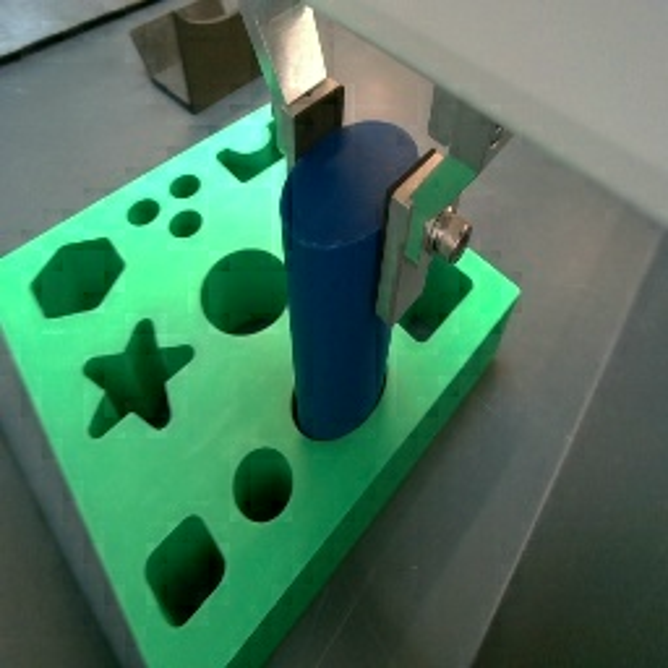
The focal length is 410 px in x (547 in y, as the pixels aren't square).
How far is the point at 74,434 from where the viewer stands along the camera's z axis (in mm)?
195

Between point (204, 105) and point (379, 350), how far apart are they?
362mm

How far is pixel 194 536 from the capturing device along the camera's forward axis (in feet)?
0.604

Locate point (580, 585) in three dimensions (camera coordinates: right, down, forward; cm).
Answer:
(13.2, 9.7, 21.0)

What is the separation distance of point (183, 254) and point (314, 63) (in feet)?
0.499

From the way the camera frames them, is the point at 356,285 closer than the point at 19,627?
Yes

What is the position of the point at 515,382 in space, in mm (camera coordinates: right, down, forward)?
(127, 23, 273)

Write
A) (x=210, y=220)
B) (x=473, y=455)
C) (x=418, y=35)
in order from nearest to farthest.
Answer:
(x=418, y=35), (x=473, y=455), (x=210, y=220)

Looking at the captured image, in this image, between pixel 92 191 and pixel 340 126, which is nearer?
pixel 340 126

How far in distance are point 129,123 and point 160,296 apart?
0.259m

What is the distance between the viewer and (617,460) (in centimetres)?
24.5

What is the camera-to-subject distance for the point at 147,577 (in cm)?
16.6

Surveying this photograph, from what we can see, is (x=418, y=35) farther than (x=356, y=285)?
No

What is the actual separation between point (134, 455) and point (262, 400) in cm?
6.2

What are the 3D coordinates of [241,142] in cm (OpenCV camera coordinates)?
(-6.7, -11.5, 32.1)

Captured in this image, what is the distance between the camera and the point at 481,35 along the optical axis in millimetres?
66

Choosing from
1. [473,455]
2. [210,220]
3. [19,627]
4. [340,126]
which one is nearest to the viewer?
[340,126]

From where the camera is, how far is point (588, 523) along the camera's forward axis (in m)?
0.226

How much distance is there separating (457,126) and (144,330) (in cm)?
19.4

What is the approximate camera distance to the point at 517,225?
0.354 m

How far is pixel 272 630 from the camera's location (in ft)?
0.573

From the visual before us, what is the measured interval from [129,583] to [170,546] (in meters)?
0.019

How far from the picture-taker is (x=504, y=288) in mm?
250
